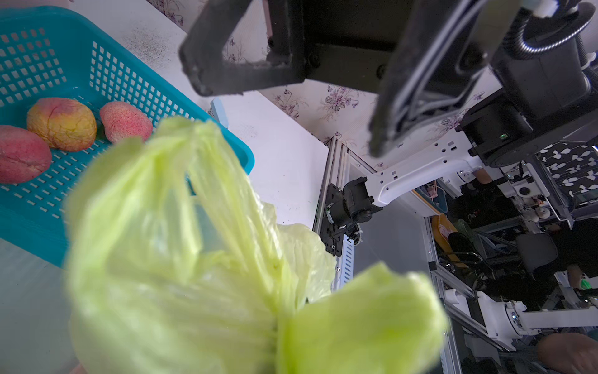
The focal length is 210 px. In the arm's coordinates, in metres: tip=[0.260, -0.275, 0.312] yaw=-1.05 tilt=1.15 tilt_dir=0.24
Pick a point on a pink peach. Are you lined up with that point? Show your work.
Pink peach: pixel (125, 121)
Spot straight below the gripper: (187, 328)
Offset right in the image ≈ -0.167 m
Offset up in the image ≈ 0.250 m
Image right, in the arm's axes = (cos(yaw), sin(yaw)) = (cos(-1.05), sin(-1.05)) = (0.498, -0.867)
Image up, in the arm's axes = (-sin(yaw), cos(yaw)) = (0.867, 0.498)
Move = offset right × image right + offset up × image up = -0.167 × (0.498, -0.867) + 0.250 × (0.867, 0.498) = (0.134, 0.269) m
Goal = tip + move = (0.260, -0.275) + (0.134, 0.269) = (0.394, -0.006) m
Length of the move = √(0.134² + 0.269²) = 0.301 m
Lined up (within 0.02 m)? 0.301 ≥ 0.02, so no
